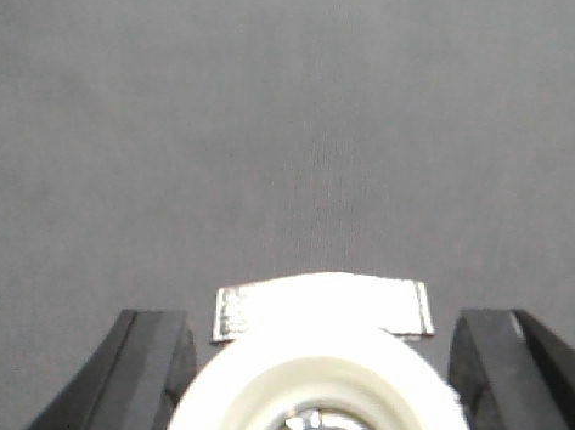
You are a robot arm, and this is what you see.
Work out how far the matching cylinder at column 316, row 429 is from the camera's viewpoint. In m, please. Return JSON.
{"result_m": 0.098}
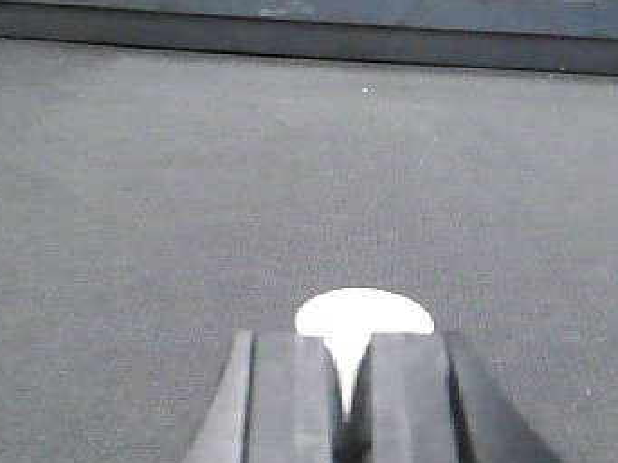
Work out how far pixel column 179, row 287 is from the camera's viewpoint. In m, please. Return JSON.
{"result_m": 0.475}
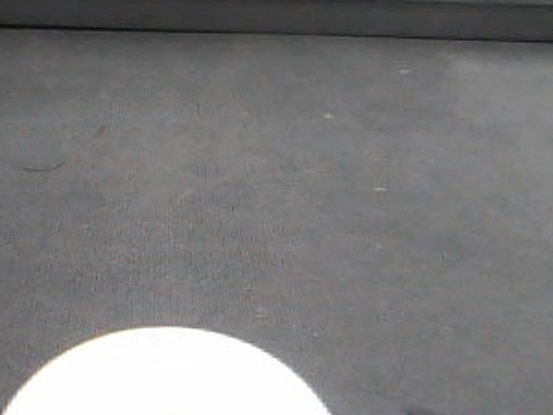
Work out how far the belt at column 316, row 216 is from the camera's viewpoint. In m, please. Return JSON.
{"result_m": 0.670}
